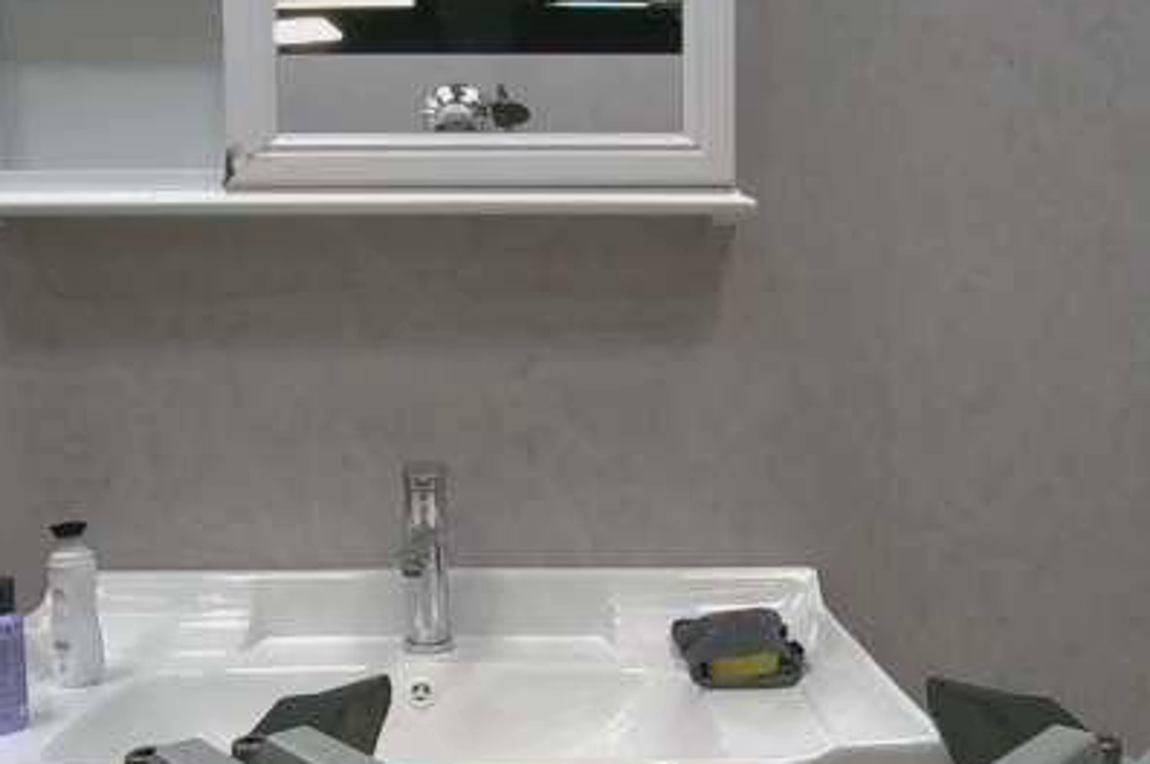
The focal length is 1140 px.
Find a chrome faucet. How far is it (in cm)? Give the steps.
Position in the image: (424, 481)
Edge pixels: (420, 464), (428, 652)
Apparent size = √((428 - 420)² + (652 - 464)²) = 188 px
True size ≈ 19.2 cm
Depth = focal length × true size / apparent size = 1140 × 19.2 / 188 = 116.4 cm
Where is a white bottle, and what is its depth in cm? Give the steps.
Position in the image: (76, 632)
Edge pixels: (68, 522), (80, 686)
Apparent size = √((80 - 68)² + (686 - 522)²) = 164 px
True size ≈ 15.2 cm
Depth = focal length × true size / apparent size = 1140 × 15.2 / 164 = 105.7 cm
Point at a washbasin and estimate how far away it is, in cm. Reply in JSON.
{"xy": [557, 693], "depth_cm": 108.0}
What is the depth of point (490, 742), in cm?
107.7
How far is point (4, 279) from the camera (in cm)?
117.7
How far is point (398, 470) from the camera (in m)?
1.20
